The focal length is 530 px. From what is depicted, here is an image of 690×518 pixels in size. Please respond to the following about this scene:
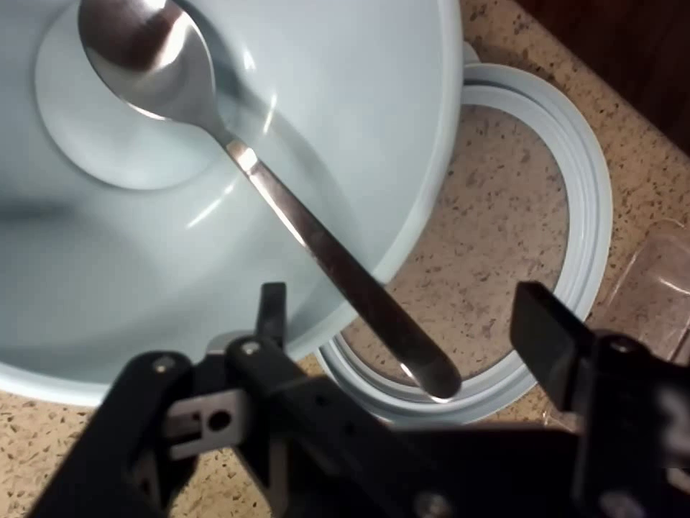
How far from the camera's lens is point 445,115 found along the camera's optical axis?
0.554ft

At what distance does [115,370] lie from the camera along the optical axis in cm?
15.5

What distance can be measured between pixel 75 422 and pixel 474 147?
22.9 centimetres

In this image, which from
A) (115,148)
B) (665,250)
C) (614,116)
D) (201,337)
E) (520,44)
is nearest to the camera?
(201,337)

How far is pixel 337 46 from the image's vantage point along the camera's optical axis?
18.7cm

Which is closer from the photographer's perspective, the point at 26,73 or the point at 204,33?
the point at 26,73

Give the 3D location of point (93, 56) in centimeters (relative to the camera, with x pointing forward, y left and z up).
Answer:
(18.1, 8.9, 7.2)

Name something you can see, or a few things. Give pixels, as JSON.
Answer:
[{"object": "metal spoon", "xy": [315, 241]}]

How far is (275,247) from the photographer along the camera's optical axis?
0.200 m

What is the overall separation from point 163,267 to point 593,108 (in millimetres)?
247

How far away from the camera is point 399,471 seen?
0.076 m

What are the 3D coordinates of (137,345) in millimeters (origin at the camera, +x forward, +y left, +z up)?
(169, 68, -28)

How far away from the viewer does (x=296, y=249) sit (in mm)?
196

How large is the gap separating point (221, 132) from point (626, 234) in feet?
0.861

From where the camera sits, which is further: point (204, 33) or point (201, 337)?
point (204, 33)

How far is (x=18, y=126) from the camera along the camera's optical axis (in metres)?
0.180

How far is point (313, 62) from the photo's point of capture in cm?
19.5

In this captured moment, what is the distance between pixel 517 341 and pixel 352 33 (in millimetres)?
115
